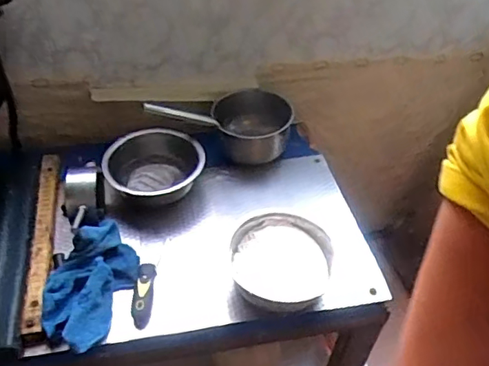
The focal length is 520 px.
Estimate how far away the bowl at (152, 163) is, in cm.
98.2
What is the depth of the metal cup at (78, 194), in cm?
88.1
